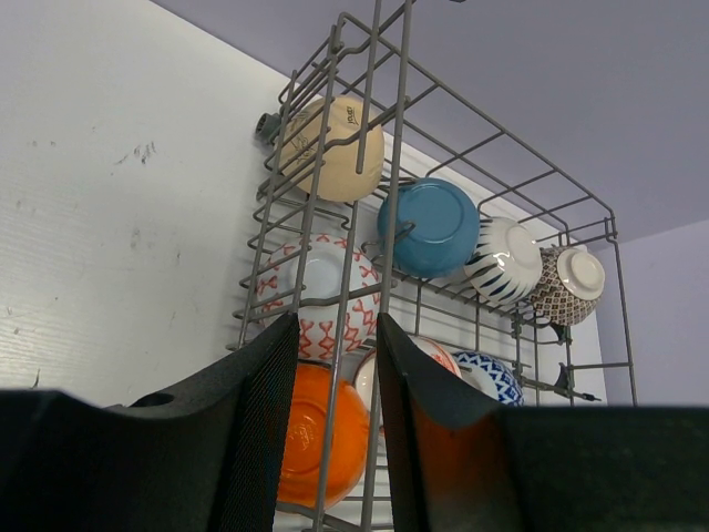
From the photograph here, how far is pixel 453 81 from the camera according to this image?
0.511 metres

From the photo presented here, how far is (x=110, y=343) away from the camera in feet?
1.157

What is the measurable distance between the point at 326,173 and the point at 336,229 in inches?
4.57

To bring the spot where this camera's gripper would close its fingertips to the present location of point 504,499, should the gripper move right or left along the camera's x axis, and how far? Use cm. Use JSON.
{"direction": "right", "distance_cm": 1.8}

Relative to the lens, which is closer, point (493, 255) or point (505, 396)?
point (505, 396)

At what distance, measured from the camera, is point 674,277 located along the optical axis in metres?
0.808

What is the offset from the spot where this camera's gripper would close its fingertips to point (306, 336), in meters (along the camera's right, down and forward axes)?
(-0.032, 0.037, 0.205)

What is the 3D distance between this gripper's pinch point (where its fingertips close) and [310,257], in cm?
20.9

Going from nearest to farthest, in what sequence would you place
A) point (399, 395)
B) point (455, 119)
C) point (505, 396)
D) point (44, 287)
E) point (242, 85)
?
point (399, 395), point (44, 287), point (505, 396), point (242, 85), point (455, 119)

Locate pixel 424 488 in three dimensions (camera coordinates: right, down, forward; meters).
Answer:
(0.010, 0.032, 0.062)

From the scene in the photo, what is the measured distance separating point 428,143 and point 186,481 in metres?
0.612

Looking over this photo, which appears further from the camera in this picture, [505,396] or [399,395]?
[505,396]

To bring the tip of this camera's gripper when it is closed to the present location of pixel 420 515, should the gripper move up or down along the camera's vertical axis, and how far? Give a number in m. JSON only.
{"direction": "down", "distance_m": 0.022}

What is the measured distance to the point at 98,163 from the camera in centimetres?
38.1

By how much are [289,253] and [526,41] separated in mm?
339

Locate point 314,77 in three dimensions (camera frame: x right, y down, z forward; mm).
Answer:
(-35, -171, 386)

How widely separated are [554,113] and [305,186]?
13.84 inches

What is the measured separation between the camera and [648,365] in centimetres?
80.5

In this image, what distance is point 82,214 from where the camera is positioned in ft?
1.194

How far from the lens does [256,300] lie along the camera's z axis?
0.393m

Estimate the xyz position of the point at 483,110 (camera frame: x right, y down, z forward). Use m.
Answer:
(0.167, -0.203, 0.552)

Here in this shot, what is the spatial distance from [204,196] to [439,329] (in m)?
0.324

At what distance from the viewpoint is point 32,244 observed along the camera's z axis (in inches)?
13.29

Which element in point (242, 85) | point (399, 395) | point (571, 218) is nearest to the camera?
point (399, 395)

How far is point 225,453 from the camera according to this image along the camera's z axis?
0.069m

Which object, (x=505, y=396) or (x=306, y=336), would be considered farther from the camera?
(x=505, y=396)

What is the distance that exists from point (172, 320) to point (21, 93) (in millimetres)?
227
